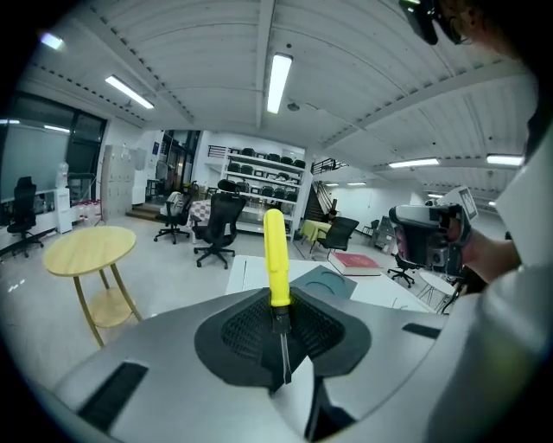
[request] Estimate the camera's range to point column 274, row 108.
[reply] 176.8 centimeters
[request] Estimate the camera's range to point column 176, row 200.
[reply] 187.5 centimeters
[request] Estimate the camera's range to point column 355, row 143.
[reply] 278.4 centimeters
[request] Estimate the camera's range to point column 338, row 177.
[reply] 530.9 centimeters
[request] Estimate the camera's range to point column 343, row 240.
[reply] 218.0 centimeters
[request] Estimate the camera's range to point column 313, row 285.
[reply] 34.2 centimeters
